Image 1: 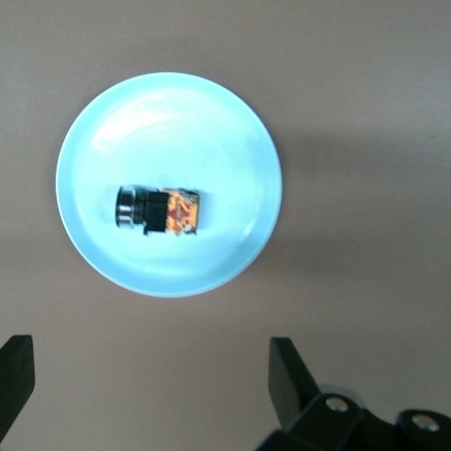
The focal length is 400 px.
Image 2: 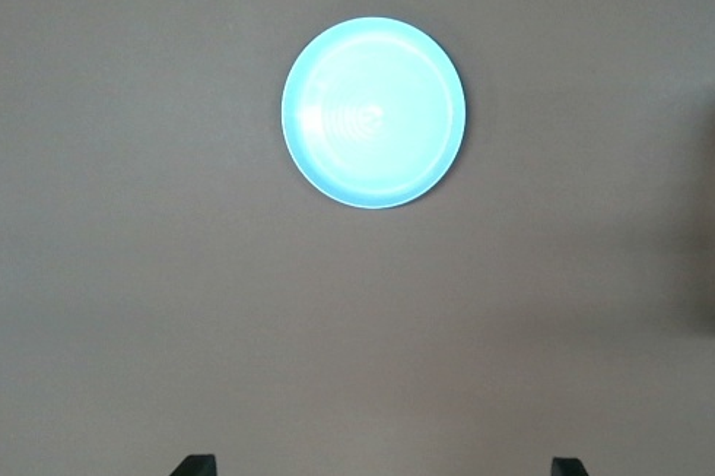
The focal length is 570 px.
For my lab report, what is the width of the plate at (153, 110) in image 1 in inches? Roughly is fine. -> 7
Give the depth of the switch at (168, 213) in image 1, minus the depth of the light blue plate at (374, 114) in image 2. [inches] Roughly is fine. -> -10
